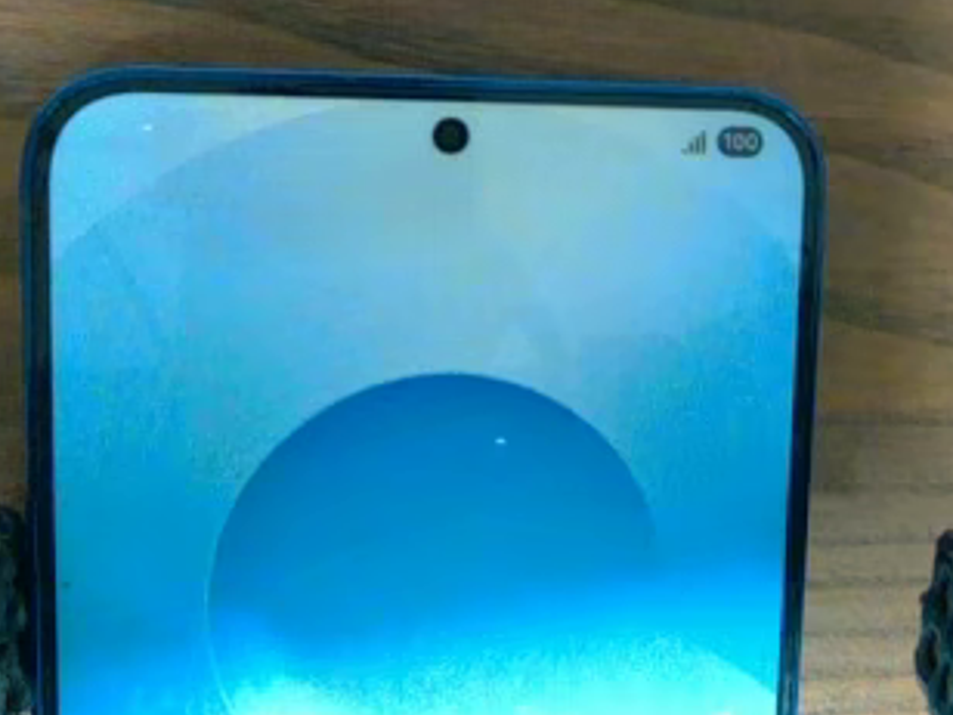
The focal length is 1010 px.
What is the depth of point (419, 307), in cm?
9.2
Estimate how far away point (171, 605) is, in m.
0.091
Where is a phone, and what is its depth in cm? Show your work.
Pixel: (425, 298)
Edges: (32, 437), (809, 437)
Apparent size = 809 − 32 = 777 px
True size ≈ 7.4 cm
Depth = focal length × true size ÷ apparent size = 1010 × 7.4 ÷ 777 = 9.6 cm
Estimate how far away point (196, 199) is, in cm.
8.9
